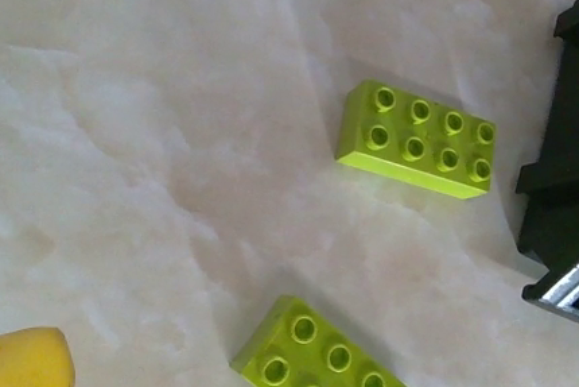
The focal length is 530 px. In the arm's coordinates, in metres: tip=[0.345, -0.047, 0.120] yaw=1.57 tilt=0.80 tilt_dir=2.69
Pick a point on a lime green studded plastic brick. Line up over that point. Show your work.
Lime green studded plastic brick: pixel (314, 372)
Spot straight below the gripper: (212, 326)
Offset right in the image ≈ 0.031 m
Offset up in the image ≈ -0.014 m
Image right, in the arm's axes = (cos(yaw), sin(yaw)) = (cos(1.57), sin(1.57)) = (0.001, 1.000)
Image up, in the arm's axes = (-sin(yaw), cos(yaw)) = (-1.000, 0.001)
Move = offset right × image right + offset up × image up = 0.031 × (0.001, 1.000) + (-0.014) × (-1.000, 0.001) = (0.014, 0.031) m
Target = tip + move = (0.345, -0.047) + (0.014, 0.031) = (0.359, -0.016) m
Distance to move = √(0.014² + 0.031²) = 0.034 m
Already lined up (within 0.02 m)? 0.034 ≥ 0.02, so no
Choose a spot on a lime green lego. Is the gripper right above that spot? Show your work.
Lime green lego: pixel (403, 136)
Spot straight below the gripper: (212, 326)
Offset right in the image ≈ 0.066 m
Offset up in the image ≈ 0.073 m
Image right, in the arm's axes = (cos(yaw), sin(yaw)) = (cos(1.57), sin(1.57)) = (0.001, 1.000)
Image up, in the arm's axes = (-sin(yaw), cos(yaw)) = (-1.000, 0.001)
Move = offset right × image right + offset up × image up = 0.066 × (0.001, 1.000) + 0.073 × (-1.000, 0.001) = (-0.073, 0.066) m
Target = tip + move = (0.345, -0.047) + (-0.073, 0.066) = (0.272, 0.019) m
Distance to move = √((-0.073)² + 0.066²) = 0.098 m
Lined up (within 0.02 m)? 0.098 ≥ 0.02, so no
